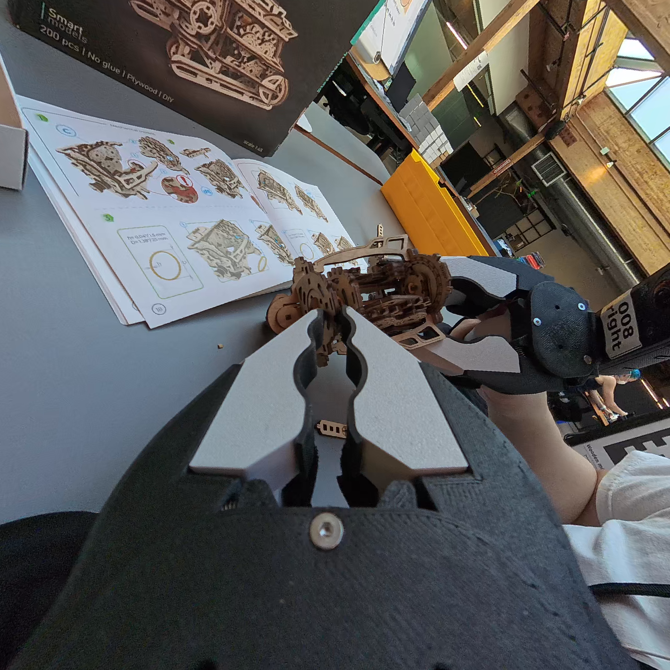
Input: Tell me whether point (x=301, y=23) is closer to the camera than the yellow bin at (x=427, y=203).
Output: Yes.
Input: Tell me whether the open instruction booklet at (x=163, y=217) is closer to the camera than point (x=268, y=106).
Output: Yes.
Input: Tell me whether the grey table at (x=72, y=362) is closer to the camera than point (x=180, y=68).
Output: Yes.
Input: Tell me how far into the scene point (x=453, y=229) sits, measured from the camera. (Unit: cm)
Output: Around 57.6 centimetres.
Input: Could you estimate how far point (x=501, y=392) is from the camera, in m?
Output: Around 0.192 metres.
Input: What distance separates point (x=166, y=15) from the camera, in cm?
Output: Around 18.8 centimetres.
